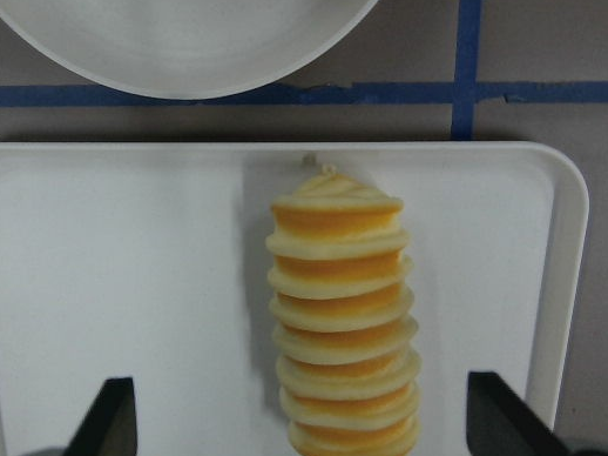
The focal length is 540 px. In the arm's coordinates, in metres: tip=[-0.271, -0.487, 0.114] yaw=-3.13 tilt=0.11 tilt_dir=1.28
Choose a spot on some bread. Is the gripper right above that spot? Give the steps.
Bread: at (339, 320)
Spot straight below the gripper: (291, 290)
Error right in the image ≈ 0.021 m
Error up in the image ≈ -0.012 m
Image right, in the arm's axes = (cos(yaw), sin(yaw)) = (cos(-3.13), sin(-3.13)) = (-1.000, -0.012)
Image up, in the arm's axes = (-sin(yaw), cos(yaw)) = (0.012, -1.000)
Move = error right * image right + error up * image up = 0.021 * (-1.000, -0.012) + (-0.012) * (0.012, -1.000) = (-0.021, 0.012) m
Goal = tip + move = (-0.271, -0.487) + (-0.021, 0.012) = (-0.292, -0.475) m
Distance to move = sqrt((-0.021)^2 + 0.012^2) = 0.024 m
Lined up (within 0.02 m)? 0.024 >= 0.02, so no
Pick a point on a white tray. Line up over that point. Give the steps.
White tray: at (115, 262)
Spot straight below the gripper: (291, 290)
Error right in the image ≈ -0.088 m
Error up in the image ≈ 0.001 m
Image right, in the arm's axes = (cos(yaw), sin(yaw)) = (cos(-3.13), sin(-3.13)) = (-1.000, -0.012)
Image up, in the arm's axes = (-sin(yaw), cos(yaw)) = (0.012, -1.000)
Move = error right * image right + error up * image up = -0.088 * (-1.000, -0.012) + 0.001 * (0.012, -1.000) = (0.088, 0.000) m
Goal = tip + move = (-0.271, -0.487) + (0.088, 0.000) = (-0.183, -0.487) m
Distance to move = sqrt(0.088^2 + 0.000^2) = 0.088 m
Lined up before moving (within 0.02 m)? 0.088 >= 0.02, so no
